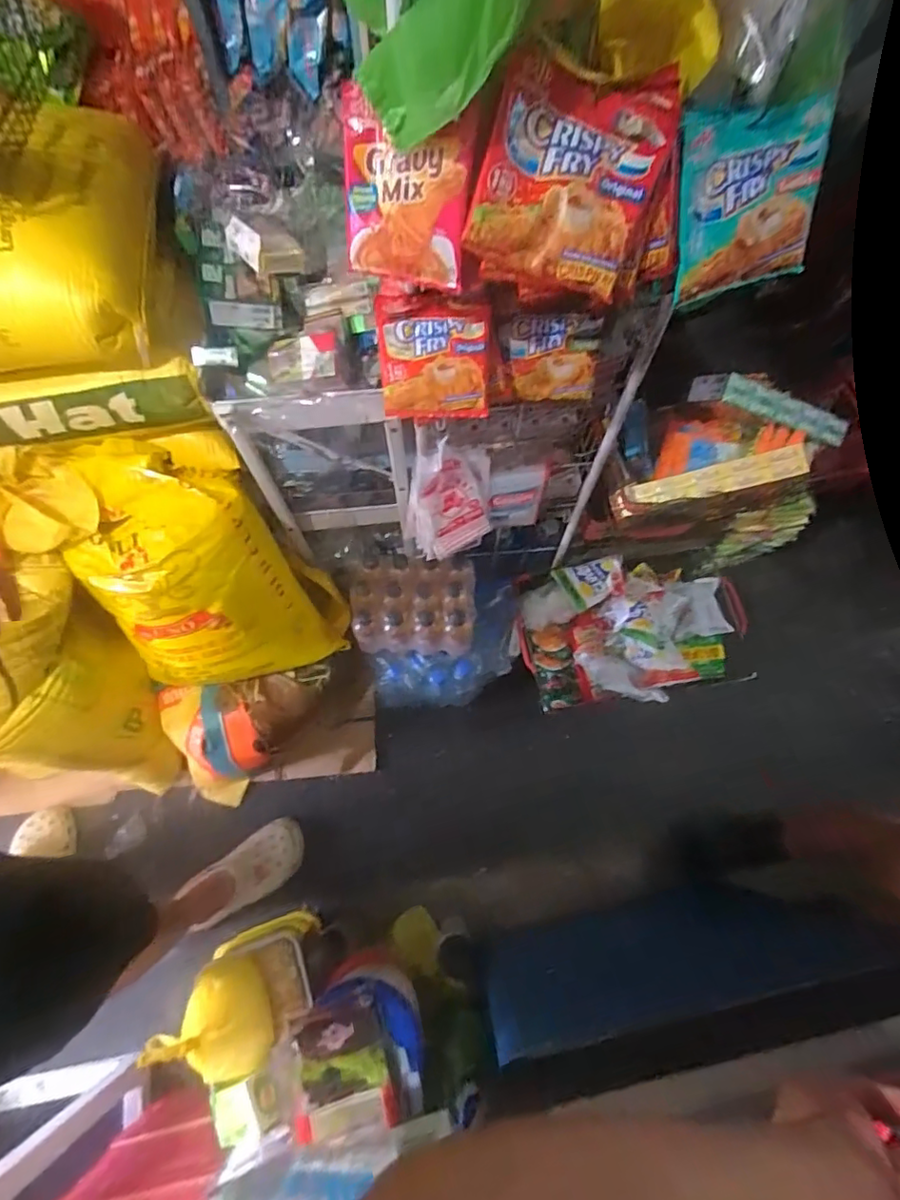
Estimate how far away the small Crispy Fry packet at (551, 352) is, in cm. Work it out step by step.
Opposite edges: (500, 344), (600, 344)
Actual size: about 11.6 cm
Apparent size = 600 - 500 = 100 px
Focal length: about 560 px
Depth = focal length * actual size / apparent size = 560 * 11.6 / 100 = 65.0 cm
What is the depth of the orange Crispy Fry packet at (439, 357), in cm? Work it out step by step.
Opposite edges: (432, 294), (432, 420)
Actual size: about 13.7 cm
Apparent size = 420 - 294 = 126 px
Depth = focal length * actual size / apparent size = 560 * 13.7 / 126 = 60.9 cm
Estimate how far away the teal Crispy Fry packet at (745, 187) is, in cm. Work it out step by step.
Opposite edges: (693, 108), (693, 306)
Actual size: about 17.3 cm
Apparent size = 306 - 108 = 198 px
Depth = focal length * actual size / apparent size = 560 * 17.3 / 198 = 48.9 cm
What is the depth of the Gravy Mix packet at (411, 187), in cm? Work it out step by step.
Opposite edges: (356, 84), (356, 273)
Actual size: about 15.3 cm
Apparent size = 273 - 84 = 189 px
Depth = focal length * actual size / apparent size = 560 * 15.3 / 189 = 45.3 cm
